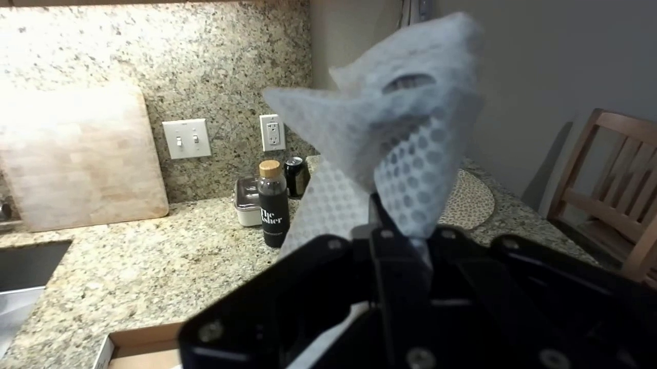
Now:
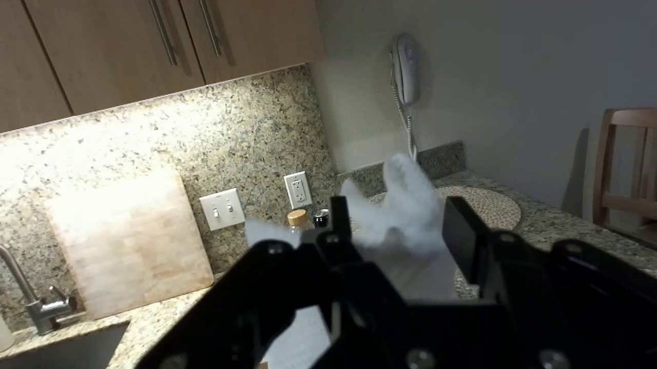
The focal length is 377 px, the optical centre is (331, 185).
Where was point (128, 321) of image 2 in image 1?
[70, 240]
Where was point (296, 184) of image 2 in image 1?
[272, 126]
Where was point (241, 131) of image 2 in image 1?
[219, 56]
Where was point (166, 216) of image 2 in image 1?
[122, 137]
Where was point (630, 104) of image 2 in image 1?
[618, 106]
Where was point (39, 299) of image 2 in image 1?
out of view
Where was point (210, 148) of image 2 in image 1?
[181, 69]
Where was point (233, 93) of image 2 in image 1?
[217, 9]
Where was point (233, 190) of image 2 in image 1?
[201, 120]
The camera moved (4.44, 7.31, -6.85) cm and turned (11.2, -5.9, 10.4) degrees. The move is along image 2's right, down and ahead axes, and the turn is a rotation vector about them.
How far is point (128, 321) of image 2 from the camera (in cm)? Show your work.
Match in image 1: (70, 240)
Lens distortion: small
With the camera's turn undone = (70, 240) rotated by (-11.2, 5.9, -10.4) degrees = (131, 356)
Shift in y = 356 - 321 = 35 px
Pixels from centre = 356 - 185 = 171 px
Depth = (focal length · move down - pixels from centre · move ahead) / shift = (377 · 7.31 - 171 · (-6.85)) / 35 = (2755.87 - (-1171.35)) / 35 = 3927.22 / 35 = 112.2 cm
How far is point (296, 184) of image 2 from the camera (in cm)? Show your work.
Match in image 1: (272, 126)
Lens distortion: small
With the camera's turn undone = (272, 126) rotated by (-11.2, 5.9, -10.4) degrees = (309, 208)
Shift in y = 208 - 184 = 24 px
Pixels from centre = 208 - 185 = 23 px
Depth = (focal length · move down - pixels from centre · move ahead) / shift = (377 · 7.31 - 23 · (-6.85)) / 24 = (2755.87 - (-157.55)) / 24 = 2913.42 / 24 = 121.4 cm
